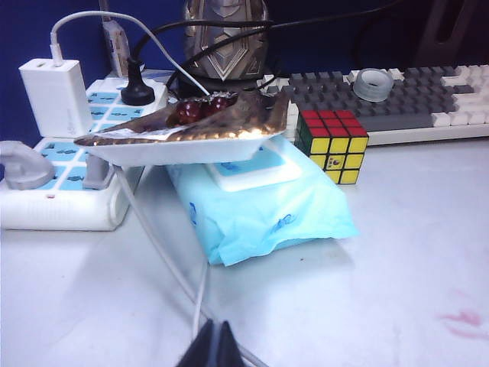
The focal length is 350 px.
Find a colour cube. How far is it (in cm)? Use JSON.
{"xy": [331, 138], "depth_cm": 31.7}
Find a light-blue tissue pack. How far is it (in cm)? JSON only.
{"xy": [243, 225], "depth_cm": 24.6}
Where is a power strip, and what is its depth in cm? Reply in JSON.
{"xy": [59, 206], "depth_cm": 27.0}
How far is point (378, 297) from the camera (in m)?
0.248
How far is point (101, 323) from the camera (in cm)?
22.6
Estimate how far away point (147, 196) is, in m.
0.328
